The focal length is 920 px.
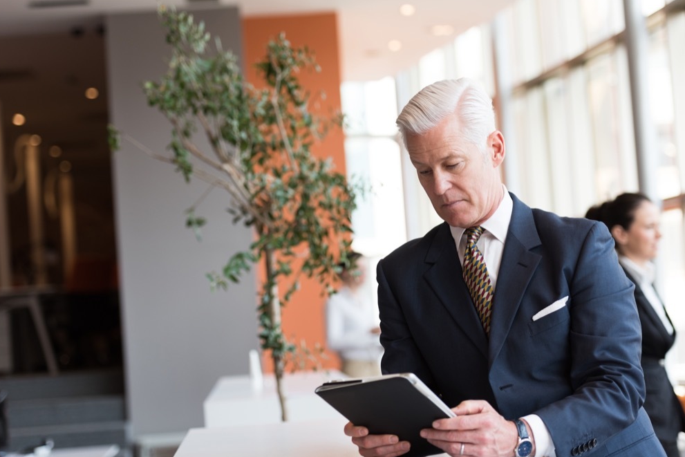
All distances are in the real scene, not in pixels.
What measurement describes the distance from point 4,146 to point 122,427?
7.98 metres

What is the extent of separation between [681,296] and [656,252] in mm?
3501

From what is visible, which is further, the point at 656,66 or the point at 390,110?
the point at 390,110

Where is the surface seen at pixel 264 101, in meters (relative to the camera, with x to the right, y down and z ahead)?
(-0.37, -0.61, 4.39)

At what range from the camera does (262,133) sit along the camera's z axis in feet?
14.5

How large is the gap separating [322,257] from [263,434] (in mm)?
1987

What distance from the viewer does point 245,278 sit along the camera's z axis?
24.2ft

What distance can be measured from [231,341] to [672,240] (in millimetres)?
3582

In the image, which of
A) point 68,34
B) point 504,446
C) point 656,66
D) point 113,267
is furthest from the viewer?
point 113,267

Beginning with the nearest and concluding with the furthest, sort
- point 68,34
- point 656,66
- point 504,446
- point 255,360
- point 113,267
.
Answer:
point 504,446 < point 255,360 < point 656,66 < point 68,34 < point 113,267

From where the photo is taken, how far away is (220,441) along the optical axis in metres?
2.31

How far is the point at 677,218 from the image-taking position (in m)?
7.11

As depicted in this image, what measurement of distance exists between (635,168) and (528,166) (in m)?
2.11

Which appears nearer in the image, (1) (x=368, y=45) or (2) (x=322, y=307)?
(2) (x=322, y=307)

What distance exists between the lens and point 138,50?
7418mm

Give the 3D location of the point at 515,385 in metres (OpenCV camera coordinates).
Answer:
(0.36, 0.33, 1.91)

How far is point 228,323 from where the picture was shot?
736 centimetres

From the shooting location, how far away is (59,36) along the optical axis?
29.0ft

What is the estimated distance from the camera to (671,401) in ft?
11.4

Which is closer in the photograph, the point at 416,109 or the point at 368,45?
the point at 416,109

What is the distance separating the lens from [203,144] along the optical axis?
24.1 ft

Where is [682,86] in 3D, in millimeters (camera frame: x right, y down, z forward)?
(2549, -1062, 6870)

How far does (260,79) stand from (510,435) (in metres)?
6.91
